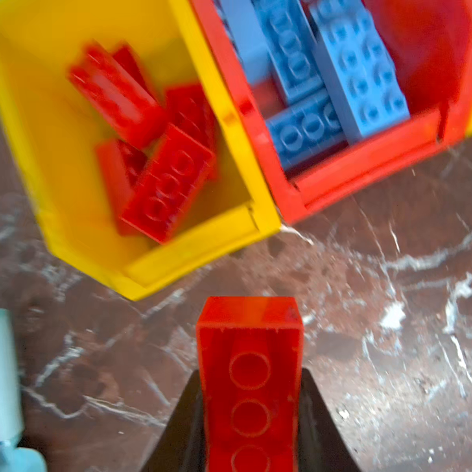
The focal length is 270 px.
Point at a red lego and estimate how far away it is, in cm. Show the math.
Location: (249, 330)
Endpoints: (201, 384), (299, 384)
Size in pixels = 299 - 201 = 98 px
True size ≈ 2.9 cm
Distance from the camera = focal length × true size / size in pixels = 270 × 2.9 / 98 = 8.0 cm
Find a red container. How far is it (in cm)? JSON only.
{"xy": [436, 33], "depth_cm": 14.0}
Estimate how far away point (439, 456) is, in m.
0.19
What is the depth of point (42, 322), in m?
0.23
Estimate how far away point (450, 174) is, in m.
0.19
